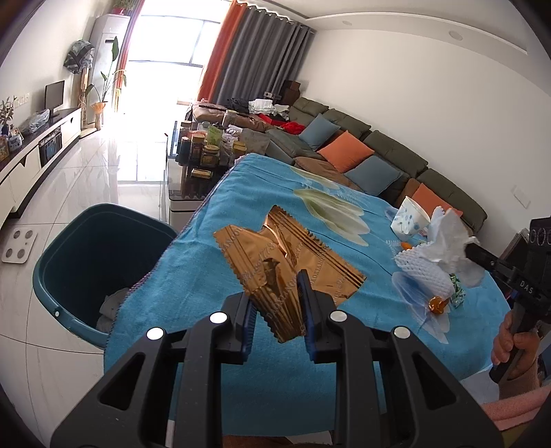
For pixel (168,63) versus the turquoise floral cloth at (193,286), closer to the camera is the turquoise floral cloth at (193,286).
Between pixel (267,288) and pixel (418,368), the one that lies farther from the camera is pixel (267,288).
From the viewpoint of this photo, pixel (262,92) is 9.9 ft away.
Of the pair pixel (156,67) and pixel (391,201), the one farther out is pixel (156,67).
From the lens, pixel (299,51) is about 8.9 ft away.
